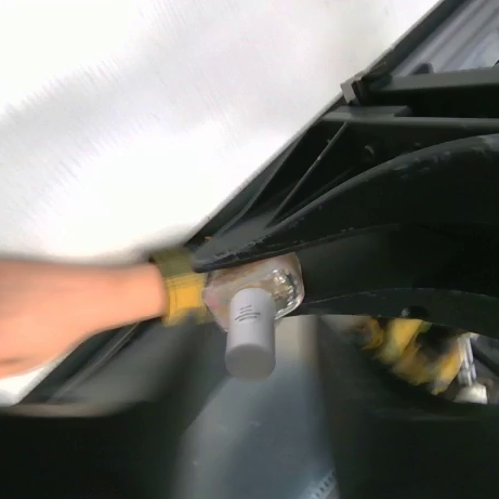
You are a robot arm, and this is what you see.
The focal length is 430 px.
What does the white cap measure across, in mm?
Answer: About 15 millimetres
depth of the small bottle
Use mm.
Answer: About 145 millimetres
